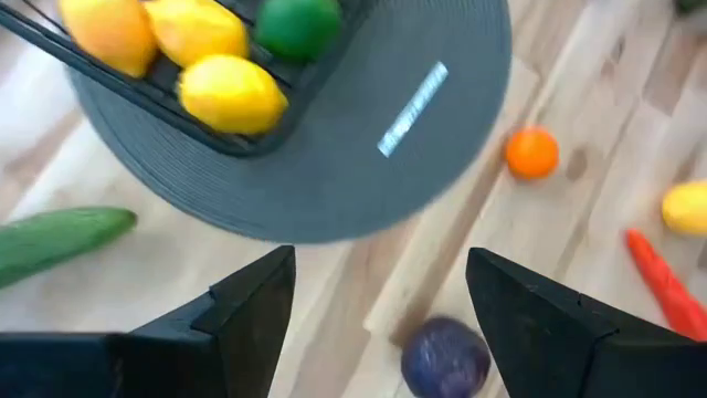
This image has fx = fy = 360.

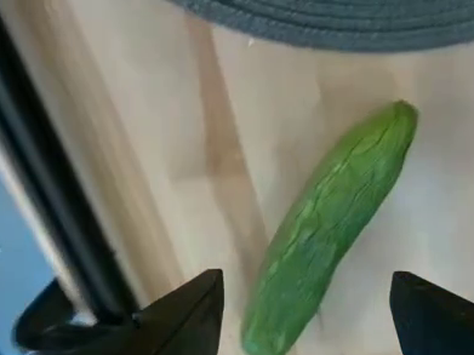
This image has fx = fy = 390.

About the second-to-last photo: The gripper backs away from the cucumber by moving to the right.
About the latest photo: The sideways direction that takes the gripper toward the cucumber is right.
